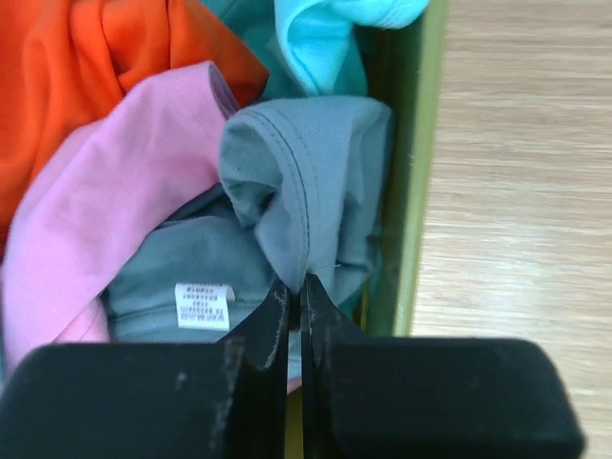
viewer distance to the point at (383, 142): 16.0 centimeters.
viewer distance to the point at (465, 133): 29.2 centimeters.
viewer distance to the point at (103, 78): 18.2 centimeters.
viewer distance to the point at (426, 161): 13.5 centimeters.
viewer distance to the point at (304, 42): 12.7 centimeters.
viewer distance to the point at (532, 253): 30.5 centimeters.
